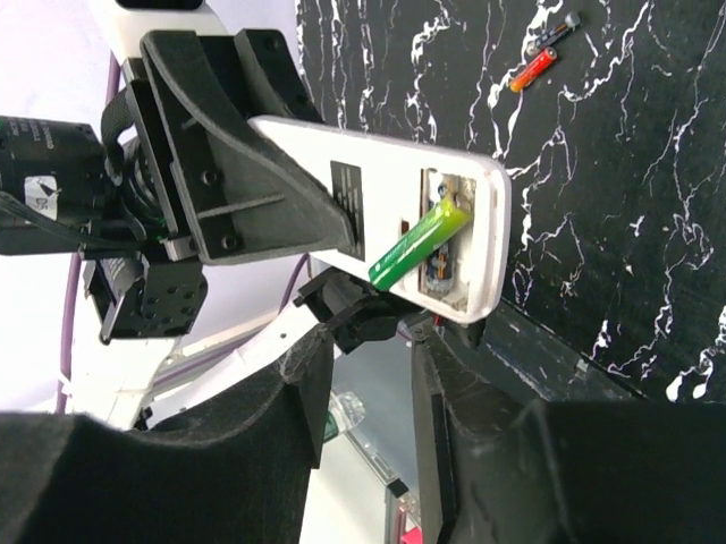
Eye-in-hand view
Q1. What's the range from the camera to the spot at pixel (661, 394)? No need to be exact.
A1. About 36 centimetres.

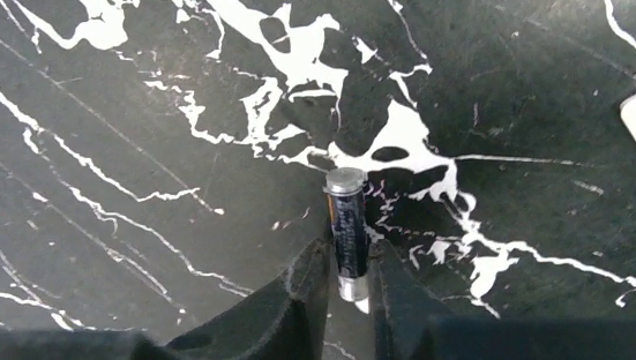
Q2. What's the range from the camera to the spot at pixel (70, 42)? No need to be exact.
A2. About 14 centimetres.

